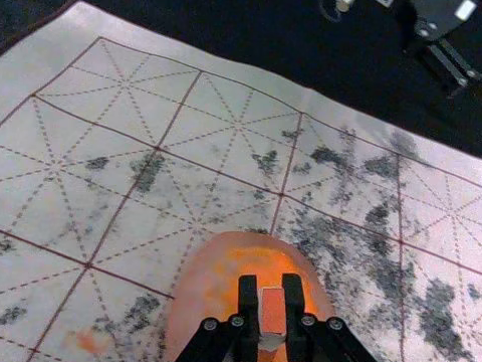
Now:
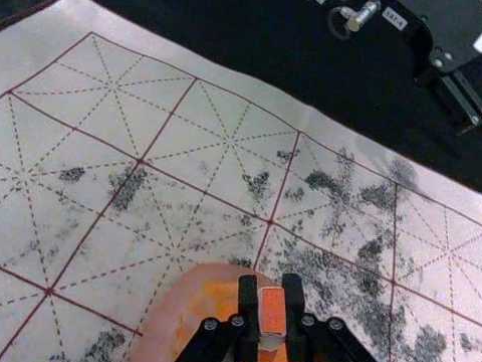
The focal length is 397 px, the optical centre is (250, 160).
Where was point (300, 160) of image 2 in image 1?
[305, 138]
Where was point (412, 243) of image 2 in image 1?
[416, 207]
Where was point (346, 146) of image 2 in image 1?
[347, 123]
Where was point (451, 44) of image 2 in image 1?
[434, 15]
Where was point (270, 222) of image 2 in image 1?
[281, 195]
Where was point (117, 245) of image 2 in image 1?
[144, 223]
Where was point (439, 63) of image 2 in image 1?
[424, 33]
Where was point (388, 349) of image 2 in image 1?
[400, 300]
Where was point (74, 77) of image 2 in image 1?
[90, 78]
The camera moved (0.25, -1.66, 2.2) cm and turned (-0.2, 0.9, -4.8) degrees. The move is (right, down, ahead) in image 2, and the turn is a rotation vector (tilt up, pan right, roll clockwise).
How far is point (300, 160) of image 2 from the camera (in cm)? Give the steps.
In image 1: (305, 138)
Lens distortion: small
Without the rotation = (305, 138) rotated by (0.2, -0.9, 4.8) degrees = (300, 141)
Shift in y = 141 - 160 = -19 px
Pixels from centre = 141 - 160 = -19 px
Depth = (focal length * move down - pixels from centre * move ahead) / shift = (397 * (-1.66) - (-19) * 2.2) / (-19) = (-659.02 - (-41.8)) / (-19) = -617.22 / (-19) = 32.5 cm
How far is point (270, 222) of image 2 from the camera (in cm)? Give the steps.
In image 1: (281, 195)
Lens distortion: small
Without the rotation = (281, 195) rotated by (0.2, -0.9, 4.8) degrees = (272, 196)
Shift in y = 196 - 222 = -26 px
Pixels from centre = 196 - 160 = 36 px
Depth = (focal length * move down - pixels from centre * move ahead) / shift = (397 * (-1.66) - 36 * 2.2) / (-26) = (-659.02 - 79.2) / (-26) = -738.22 / (-26) = 28.4 cm
